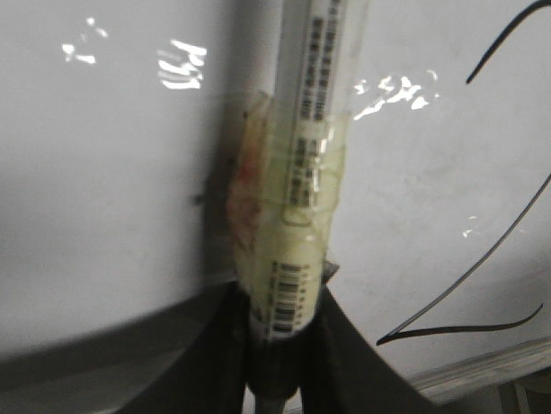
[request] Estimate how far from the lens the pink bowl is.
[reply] I can't spot any pink bowl.
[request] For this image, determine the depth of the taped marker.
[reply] In this image, the depth of the taped marker is roughly 76 millimetres.
